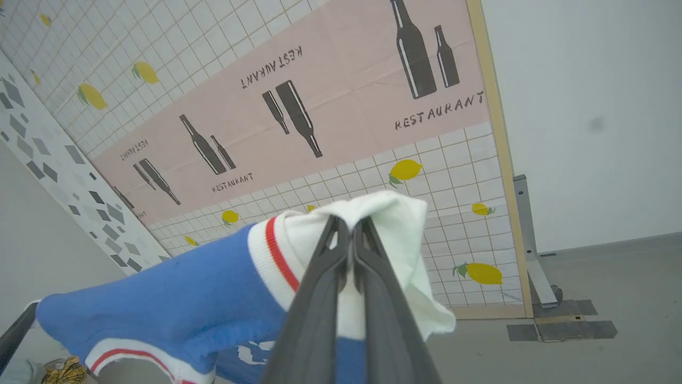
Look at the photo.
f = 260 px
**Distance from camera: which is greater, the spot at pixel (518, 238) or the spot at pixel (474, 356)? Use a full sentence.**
Comparing the spot at pixel (474, 356) and the spot at pixel (518, 238), the more distant object is the spot at pixel (474, 356).

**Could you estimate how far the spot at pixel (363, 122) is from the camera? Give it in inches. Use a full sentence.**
The estimated depth of the spot at pixel (363, 122) from the camera is 22.4 inches.

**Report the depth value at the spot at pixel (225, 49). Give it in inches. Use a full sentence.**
Looking through the camera, the spot at pixel (225, 49) is about 22.5 inches away.

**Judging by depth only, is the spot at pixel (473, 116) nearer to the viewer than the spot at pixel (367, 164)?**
yep

